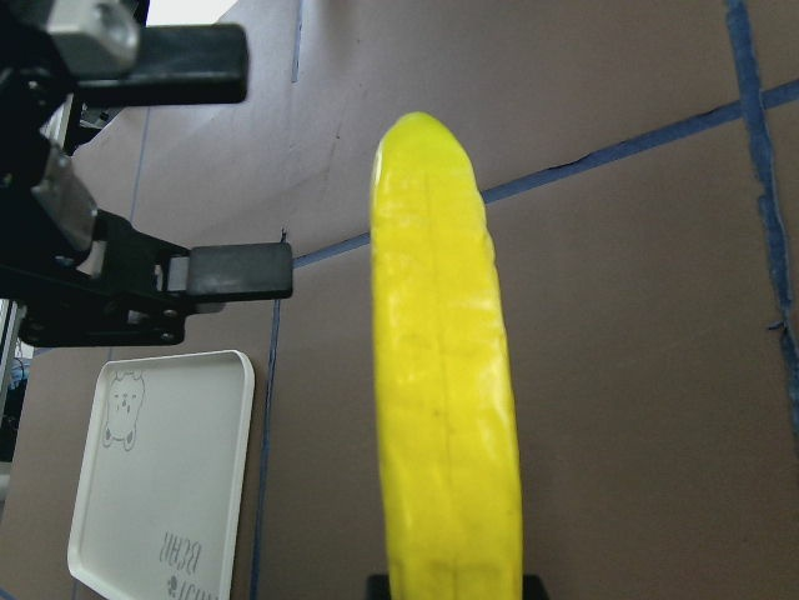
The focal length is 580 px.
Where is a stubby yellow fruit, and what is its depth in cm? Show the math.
Pixel: (442, 375)
Edge pixels: (375, 362), (505, 354)
Apparent span = √((505 - 375)² + (362 - 354)²) = 130 px
Actual span ≈ 2.7 cm
Depth = focal length × actual span / apparent span = 580 × 2.7 / 130 = 12.0 cm
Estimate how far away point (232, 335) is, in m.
0.585
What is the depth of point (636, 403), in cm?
29.4
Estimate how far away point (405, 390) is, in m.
0.116
